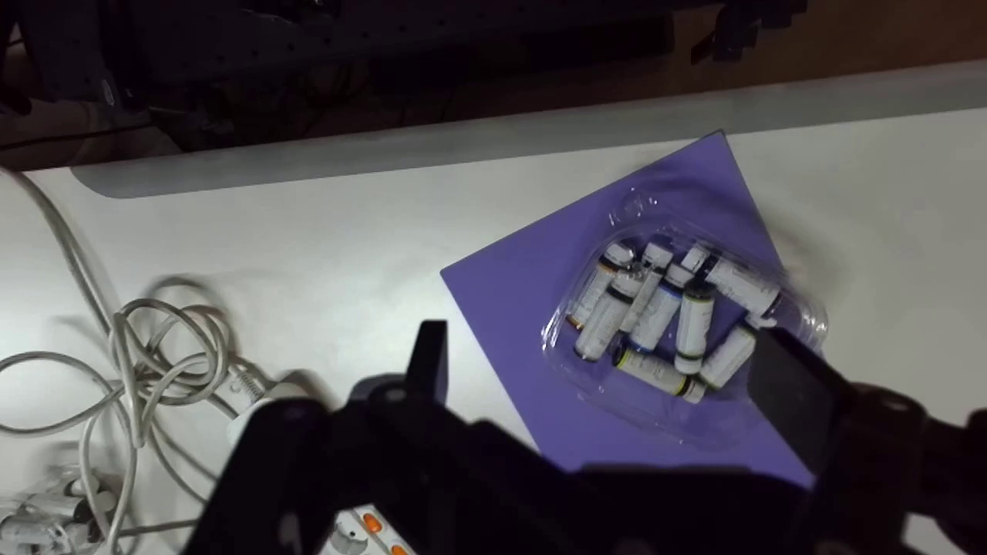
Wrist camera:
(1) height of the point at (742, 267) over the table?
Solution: 2.5 centimeters
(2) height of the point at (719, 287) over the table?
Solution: 3.1 centimeters
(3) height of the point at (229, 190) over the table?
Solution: 0.0 centimeters
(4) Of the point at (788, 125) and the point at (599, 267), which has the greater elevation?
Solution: the point at (599, 267)
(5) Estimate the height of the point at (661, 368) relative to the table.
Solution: 3.0 centimeters
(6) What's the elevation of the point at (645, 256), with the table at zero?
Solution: 2.7 centimeters
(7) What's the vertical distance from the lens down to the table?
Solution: 47.8 centimeters
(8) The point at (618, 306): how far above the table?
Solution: 3.6 centimeters
